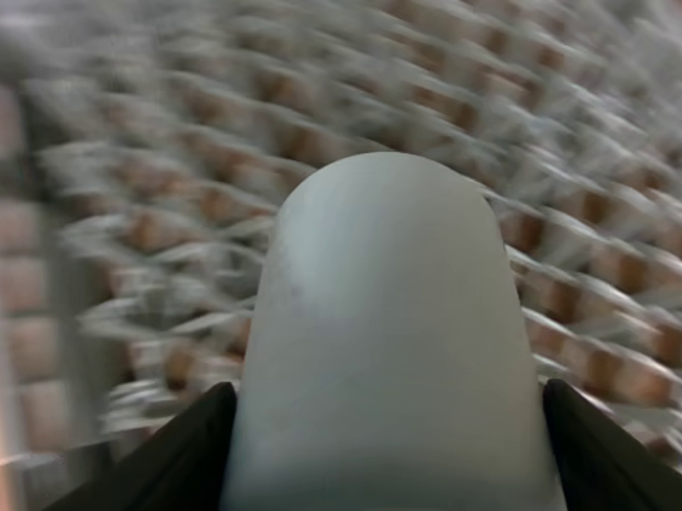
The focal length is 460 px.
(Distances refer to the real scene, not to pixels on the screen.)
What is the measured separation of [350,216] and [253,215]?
0.869 feet

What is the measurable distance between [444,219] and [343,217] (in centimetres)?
2.1

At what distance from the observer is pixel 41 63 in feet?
1.27

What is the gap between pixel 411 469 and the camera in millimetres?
66

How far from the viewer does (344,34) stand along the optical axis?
0.39 metres

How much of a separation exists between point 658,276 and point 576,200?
7.8 centimetres

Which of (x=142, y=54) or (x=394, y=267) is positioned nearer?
(x=394, y=267)

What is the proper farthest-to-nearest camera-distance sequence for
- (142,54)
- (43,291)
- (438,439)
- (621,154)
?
(142,54), (621,154), (43,291), (438,439)

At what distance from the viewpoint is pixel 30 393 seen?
0.27m

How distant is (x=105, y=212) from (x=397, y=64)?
0.844 ft

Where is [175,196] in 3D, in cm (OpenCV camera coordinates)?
(-12.6, -4.5, 36.5)

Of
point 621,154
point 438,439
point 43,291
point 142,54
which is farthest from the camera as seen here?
point 142,54

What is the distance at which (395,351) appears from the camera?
2.98 inches

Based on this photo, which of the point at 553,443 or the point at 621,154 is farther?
the point at 621,154

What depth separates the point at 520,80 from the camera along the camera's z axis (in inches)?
14.26

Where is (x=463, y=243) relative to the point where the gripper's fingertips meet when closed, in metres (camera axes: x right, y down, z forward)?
(0.018, -0.037, 0.001)

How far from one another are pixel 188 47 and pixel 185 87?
36mm

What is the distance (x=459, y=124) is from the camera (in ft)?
1.18

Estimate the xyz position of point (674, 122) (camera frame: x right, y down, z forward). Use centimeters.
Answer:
(25.4, -10.2, 32.9)

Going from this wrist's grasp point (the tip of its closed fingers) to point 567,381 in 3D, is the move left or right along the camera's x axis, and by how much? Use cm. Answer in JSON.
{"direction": "right", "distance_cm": 14.7}

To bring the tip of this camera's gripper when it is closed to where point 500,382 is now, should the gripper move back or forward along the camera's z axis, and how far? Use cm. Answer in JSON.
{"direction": "back", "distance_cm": 1.7}

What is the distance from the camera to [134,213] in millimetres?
363

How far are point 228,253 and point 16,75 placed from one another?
218 millimetres

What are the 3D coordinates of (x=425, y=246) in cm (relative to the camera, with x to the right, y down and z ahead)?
(1.7, -0.2, 9.1)

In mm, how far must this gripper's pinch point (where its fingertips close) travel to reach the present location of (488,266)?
40

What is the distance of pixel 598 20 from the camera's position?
0.36 m

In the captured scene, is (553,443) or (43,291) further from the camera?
(43,291)
